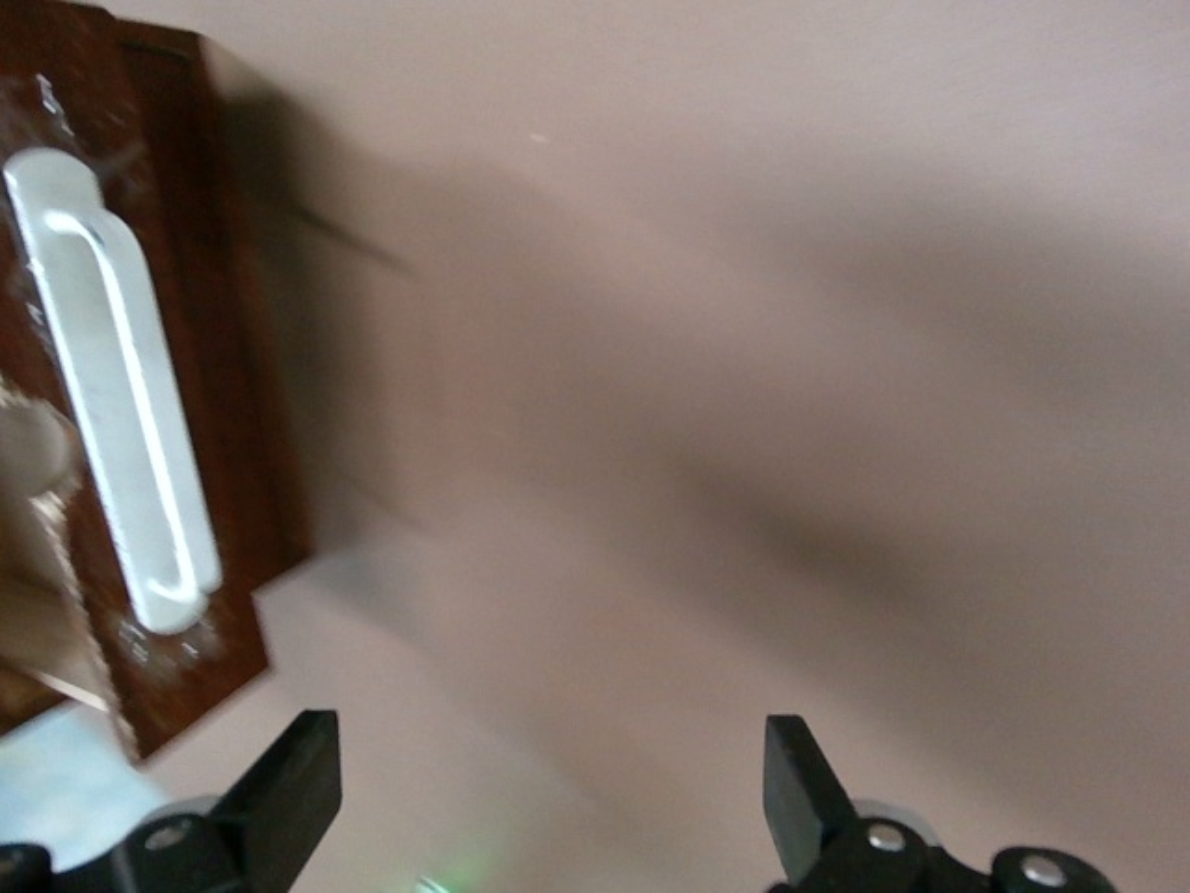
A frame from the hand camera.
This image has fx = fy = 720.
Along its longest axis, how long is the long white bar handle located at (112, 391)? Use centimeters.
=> My estimate is 22.6 cm.
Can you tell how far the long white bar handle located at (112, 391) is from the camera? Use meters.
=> I'd estimate 0.317 m.
